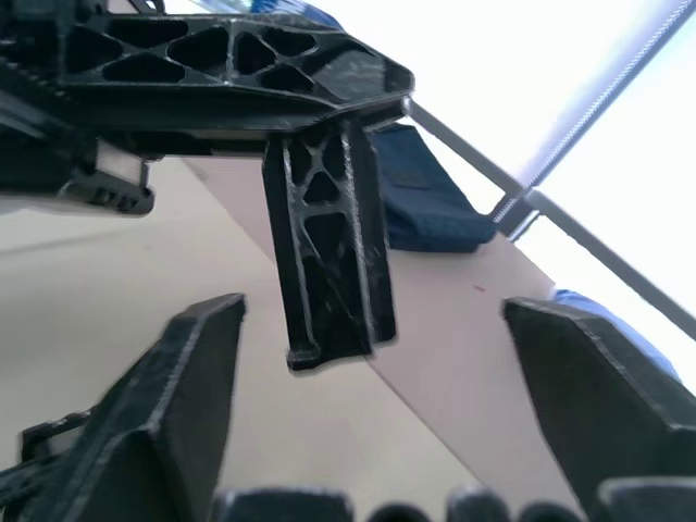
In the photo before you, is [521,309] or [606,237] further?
[606,237]

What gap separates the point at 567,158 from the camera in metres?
0.77

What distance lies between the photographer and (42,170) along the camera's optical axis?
0.285ft

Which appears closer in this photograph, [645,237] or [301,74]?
[301,74]

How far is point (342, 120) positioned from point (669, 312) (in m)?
0.85

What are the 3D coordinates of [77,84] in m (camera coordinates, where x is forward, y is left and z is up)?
(0.083, 0.053, 0.034)

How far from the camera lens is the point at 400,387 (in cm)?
35.1

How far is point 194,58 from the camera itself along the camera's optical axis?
0.304ft

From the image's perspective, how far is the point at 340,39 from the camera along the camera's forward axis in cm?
9.4

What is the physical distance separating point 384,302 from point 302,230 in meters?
0.03

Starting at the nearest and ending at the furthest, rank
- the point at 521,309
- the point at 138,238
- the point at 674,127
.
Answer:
the point at 521,309, the point at 138,238, the point at 674,127

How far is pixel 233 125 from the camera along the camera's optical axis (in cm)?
9.2

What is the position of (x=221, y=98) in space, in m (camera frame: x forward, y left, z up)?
(0.089, 0.027, 0.033)

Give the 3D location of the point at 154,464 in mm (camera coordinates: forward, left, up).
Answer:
(60, 28, -30)

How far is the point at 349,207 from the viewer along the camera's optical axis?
0.09 metres

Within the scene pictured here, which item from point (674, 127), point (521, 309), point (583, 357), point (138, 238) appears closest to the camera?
point (583, 357)

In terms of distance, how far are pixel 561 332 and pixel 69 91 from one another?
10.7cm

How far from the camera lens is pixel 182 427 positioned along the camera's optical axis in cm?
6.4

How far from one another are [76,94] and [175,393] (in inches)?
2.52

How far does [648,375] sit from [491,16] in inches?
34.40

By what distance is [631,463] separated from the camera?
0.210 feet

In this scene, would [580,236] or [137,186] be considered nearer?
[137,186]

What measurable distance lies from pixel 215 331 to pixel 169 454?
2.7 centimetres
